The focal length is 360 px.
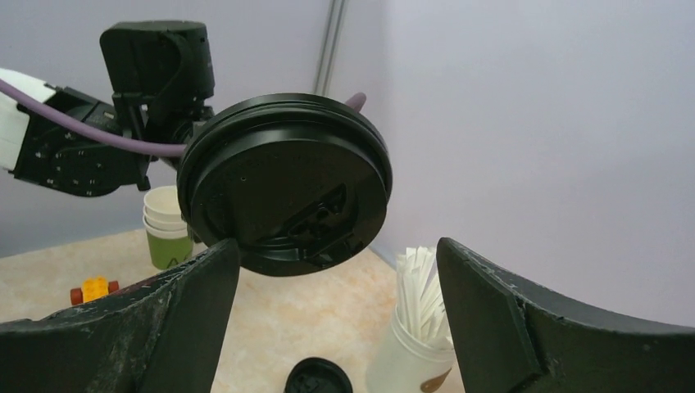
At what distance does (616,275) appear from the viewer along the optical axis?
1.772 ft

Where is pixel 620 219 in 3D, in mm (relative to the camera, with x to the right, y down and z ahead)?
(408, 31, 526)

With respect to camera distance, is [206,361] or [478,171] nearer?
[206,361]

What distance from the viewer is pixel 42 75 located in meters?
0.547

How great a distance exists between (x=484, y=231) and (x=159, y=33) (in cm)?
61.5

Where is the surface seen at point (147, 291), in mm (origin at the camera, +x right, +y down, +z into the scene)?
(-51, 23, 89)

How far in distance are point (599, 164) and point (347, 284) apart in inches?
19.25

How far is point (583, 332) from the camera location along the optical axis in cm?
6.0

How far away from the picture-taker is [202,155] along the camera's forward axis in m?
0.123

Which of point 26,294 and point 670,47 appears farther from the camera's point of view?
point 26,294

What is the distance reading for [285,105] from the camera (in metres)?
0.117

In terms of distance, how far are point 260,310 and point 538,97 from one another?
592mm

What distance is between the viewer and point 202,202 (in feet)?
0.428

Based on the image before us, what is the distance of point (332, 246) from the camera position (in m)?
0.160

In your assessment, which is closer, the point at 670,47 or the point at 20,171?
the point at 20,171

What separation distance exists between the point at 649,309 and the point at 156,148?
670mm

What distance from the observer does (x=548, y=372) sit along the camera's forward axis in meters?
0.070

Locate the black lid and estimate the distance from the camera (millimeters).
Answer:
(285, 184), 131 millimeters
